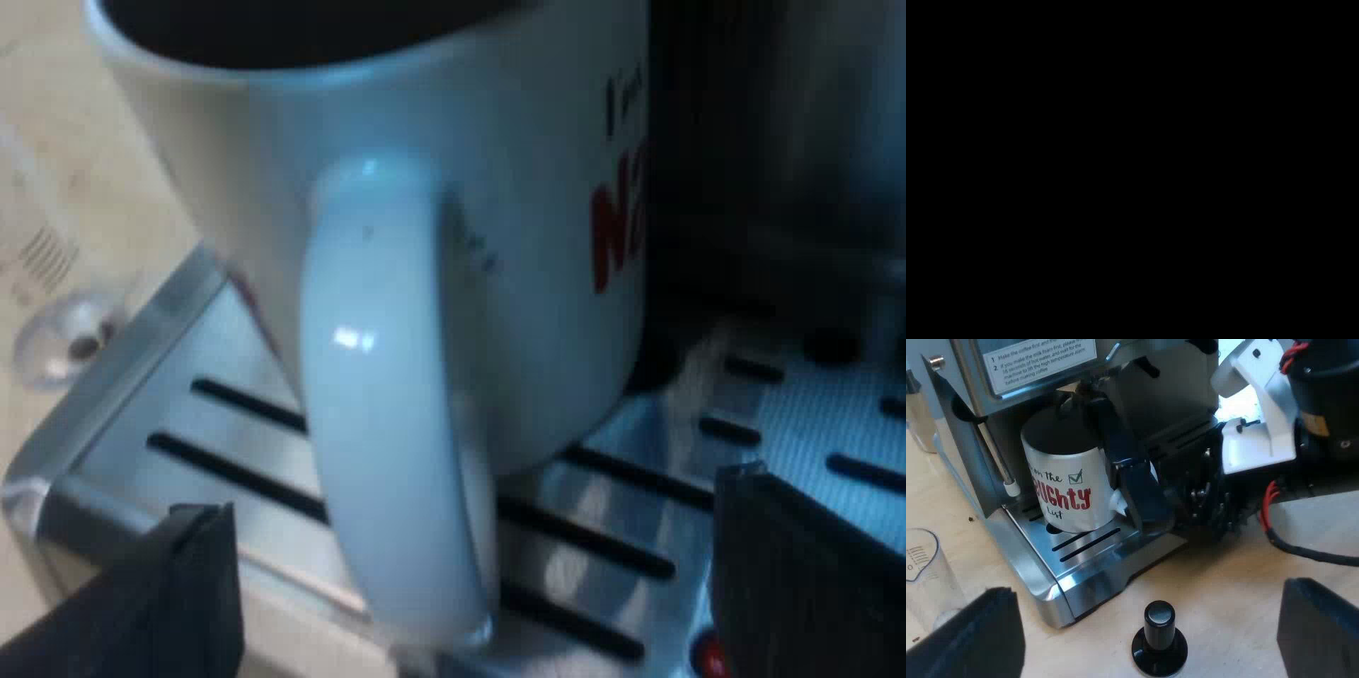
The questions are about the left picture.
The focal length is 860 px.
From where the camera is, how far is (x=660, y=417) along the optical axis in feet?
0.569

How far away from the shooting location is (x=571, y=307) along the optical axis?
0.459 ft

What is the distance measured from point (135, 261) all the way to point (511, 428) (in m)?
0.207

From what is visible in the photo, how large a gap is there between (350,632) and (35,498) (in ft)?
0.261

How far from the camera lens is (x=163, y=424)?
19.3 centimetres

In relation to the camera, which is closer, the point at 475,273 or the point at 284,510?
the point at 475,273

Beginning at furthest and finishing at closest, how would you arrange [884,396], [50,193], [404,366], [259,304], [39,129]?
[39,129], [50,193], [884,396], [259,304], [404,366]

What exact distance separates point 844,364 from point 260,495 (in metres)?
0.121

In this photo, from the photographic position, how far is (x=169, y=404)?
19.6 cm

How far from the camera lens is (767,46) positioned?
0.160 meters

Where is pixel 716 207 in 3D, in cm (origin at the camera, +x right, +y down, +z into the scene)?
(5.7, -3.3, 19.7)

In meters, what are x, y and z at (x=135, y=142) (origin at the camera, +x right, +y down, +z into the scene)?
(-0.136, -0.087, 0.357)

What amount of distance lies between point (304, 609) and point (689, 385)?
8.8cm

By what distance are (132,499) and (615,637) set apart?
0.338ft

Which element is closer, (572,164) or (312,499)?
(572,164)

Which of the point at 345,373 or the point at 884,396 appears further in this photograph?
the point at 884,396

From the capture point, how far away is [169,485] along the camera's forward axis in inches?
7.21

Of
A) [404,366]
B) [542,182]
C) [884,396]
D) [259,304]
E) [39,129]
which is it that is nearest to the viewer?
[404,366]

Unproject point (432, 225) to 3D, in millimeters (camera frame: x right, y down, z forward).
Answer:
(-4, -15, 103)

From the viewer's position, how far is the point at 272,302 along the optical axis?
0.448 feet

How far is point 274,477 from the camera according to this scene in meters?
0.179

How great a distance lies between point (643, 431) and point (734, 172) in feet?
0.200

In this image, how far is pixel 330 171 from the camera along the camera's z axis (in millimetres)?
108
